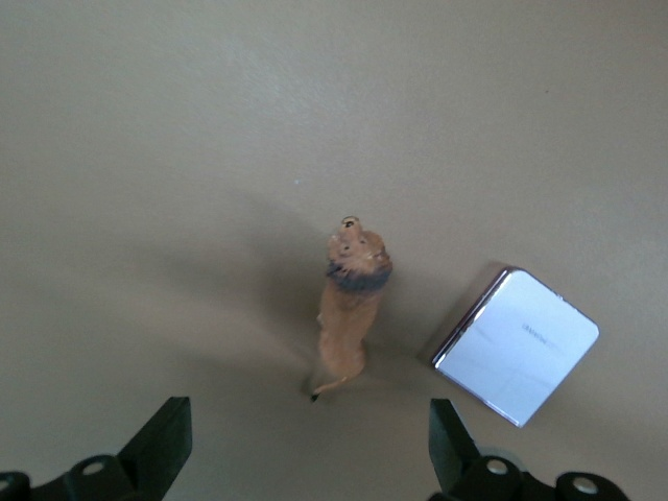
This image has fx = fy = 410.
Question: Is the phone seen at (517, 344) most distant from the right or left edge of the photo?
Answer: left

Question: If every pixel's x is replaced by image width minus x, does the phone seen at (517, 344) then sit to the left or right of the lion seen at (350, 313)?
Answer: left

